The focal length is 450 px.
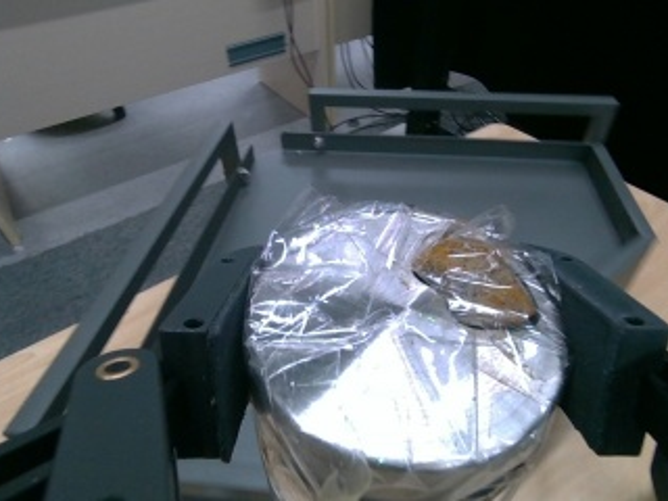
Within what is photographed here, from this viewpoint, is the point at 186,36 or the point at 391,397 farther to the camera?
the point at 186,36

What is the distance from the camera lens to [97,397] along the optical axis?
0.203 ft

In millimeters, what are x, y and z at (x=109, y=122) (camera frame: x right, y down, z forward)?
(-1031, -591, 2101)

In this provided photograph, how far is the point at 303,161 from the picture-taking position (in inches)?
19.87

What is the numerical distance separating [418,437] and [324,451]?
1.4 centimetres

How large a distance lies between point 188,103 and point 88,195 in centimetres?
76.4

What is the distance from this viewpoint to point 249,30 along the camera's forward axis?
1.594 meters

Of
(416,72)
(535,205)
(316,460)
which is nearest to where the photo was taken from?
(316,460)

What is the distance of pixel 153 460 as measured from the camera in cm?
5.2

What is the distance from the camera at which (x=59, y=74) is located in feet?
4.425

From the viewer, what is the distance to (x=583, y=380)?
7.8 centimetres

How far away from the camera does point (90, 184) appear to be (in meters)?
1.762

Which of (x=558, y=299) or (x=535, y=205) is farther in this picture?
(x=535, y=205)

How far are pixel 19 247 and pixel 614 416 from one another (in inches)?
71.47

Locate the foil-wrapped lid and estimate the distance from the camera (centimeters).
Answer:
[393,345], 7.4 centimeters

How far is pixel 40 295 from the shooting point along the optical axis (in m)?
1.382

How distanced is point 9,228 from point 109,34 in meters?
0.718

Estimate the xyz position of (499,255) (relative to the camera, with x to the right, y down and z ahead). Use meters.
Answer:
(0.033, 0.001, 0.089)
